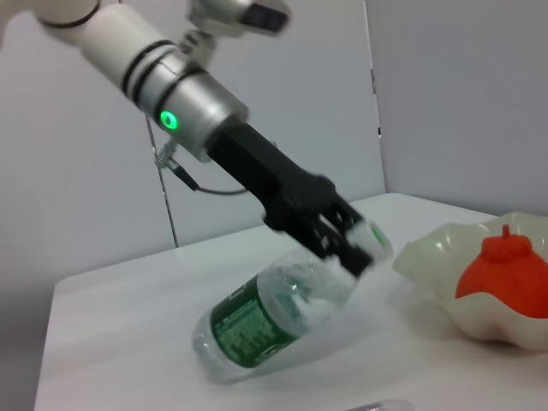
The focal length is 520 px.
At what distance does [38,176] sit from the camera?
775mm

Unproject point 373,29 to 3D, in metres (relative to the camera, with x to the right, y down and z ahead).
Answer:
(0.160, -0.302, 0.889)

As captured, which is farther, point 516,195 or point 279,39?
point 279,39

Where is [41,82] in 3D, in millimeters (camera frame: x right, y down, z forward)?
(-342, -179, 753)

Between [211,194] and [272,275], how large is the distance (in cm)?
49.6

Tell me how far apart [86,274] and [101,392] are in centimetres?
37.2

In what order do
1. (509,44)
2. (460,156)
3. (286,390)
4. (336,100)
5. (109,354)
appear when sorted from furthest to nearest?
(336,100), (460,156), (509,44), (109,354), (286,390)

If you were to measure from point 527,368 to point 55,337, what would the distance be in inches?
18.57

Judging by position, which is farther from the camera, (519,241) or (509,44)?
(509,44)

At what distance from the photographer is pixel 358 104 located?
925 millimetres

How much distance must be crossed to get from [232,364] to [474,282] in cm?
20.4

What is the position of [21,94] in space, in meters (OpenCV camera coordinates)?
(-0.368, -0.160, 0.747)

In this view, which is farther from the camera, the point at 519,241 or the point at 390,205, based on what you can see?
the point at 390,205

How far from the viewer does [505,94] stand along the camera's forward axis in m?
0.69

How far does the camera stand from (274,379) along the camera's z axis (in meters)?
0.42

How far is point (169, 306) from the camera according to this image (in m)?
0.61

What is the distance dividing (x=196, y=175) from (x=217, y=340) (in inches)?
18.98

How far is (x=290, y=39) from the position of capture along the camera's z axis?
0.86m

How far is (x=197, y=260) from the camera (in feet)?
2.51

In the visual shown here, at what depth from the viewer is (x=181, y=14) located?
795mm

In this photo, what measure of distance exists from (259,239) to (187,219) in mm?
136

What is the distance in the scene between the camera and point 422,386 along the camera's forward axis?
14.94 inches

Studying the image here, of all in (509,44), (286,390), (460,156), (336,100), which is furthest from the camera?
(336,100)
